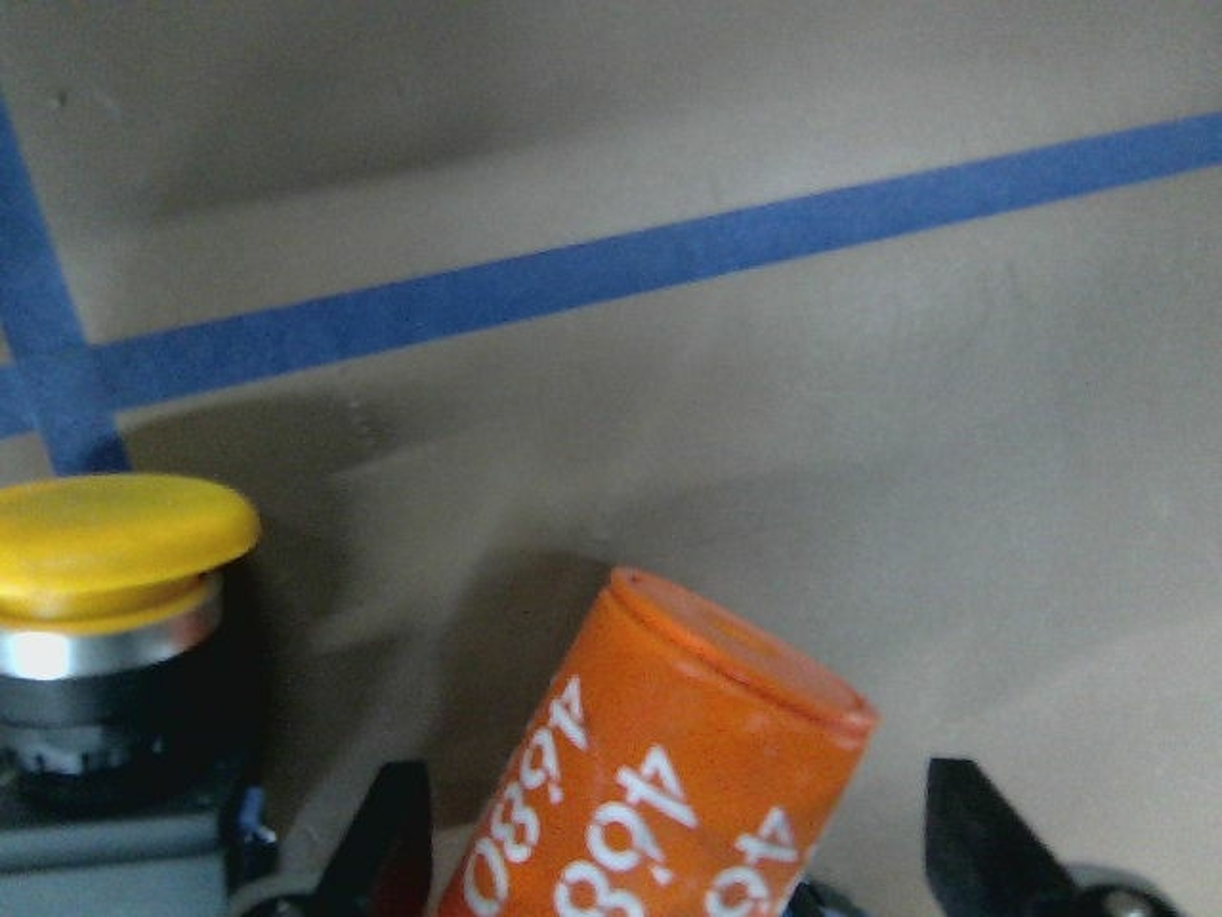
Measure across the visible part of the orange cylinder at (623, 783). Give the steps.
True span: about 4.3 cm
Edges: (526, 734), (798, 872)
Span in the image = sqrt((798 - 526)^2 + (872 - 734)^2) = 305 px
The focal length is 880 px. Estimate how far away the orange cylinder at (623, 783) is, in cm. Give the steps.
Depth = focal length * true span / span in the image = 880 * 4.3 / 305 = 12.4 cm
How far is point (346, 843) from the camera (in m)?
0.12
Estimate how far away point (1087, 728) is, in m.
0.19
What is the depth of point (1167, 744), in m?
0.20
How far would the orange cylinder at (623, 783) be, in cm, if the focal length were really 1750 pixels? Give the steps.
Depth = focal length * true span / span in the image = 1750 * 4.3 / 305 = 24.7 cm
